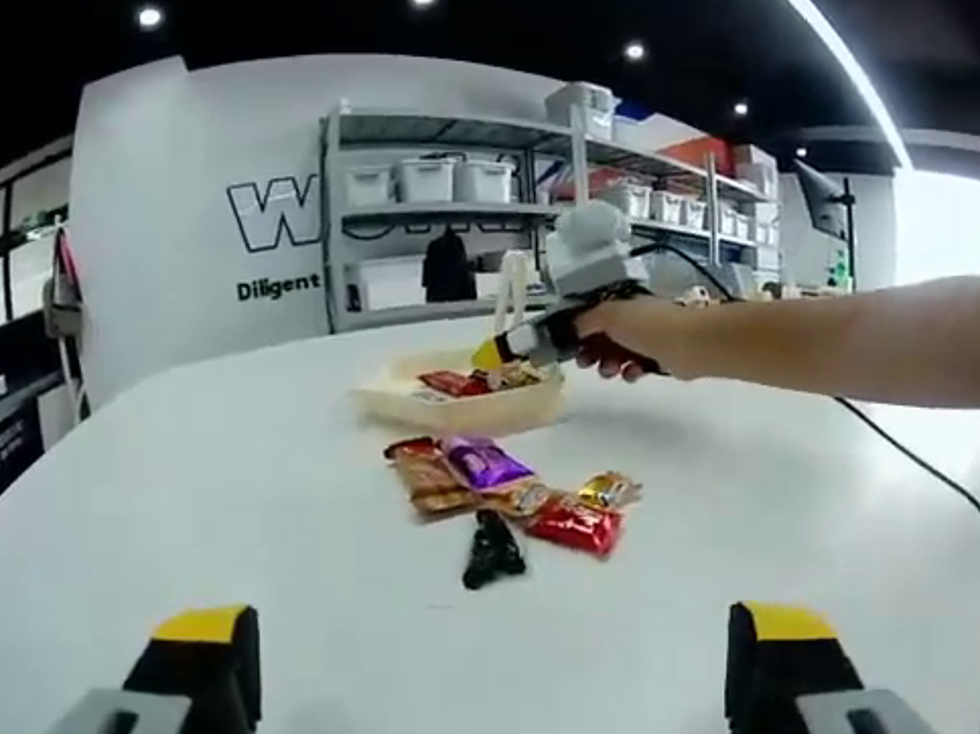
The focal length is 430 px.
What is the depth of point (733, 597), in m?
0.157
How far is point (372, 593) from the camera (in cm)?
17.9
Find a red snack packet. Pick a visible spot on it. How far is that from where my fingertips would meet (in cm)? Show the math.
Where the fingertips would meet: at (480, 587), depth: about 12.4 cm
Red snack packet: at (565, 522), depth: about 21.0 cm
Ahead = object depth - fingertip depth = 21.0 - 12.4 = 8.6 cm
Right of the fingertips: about 4.1 cm
Down from the fingertips: about 0.0 cm
Total distance = sqrt(ahead^2 + right^2 + down^2) = sqrt(8.6^2 + 4.1^2 + 0.0^2) = 9.5 cm
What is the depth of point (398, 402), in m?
0.353
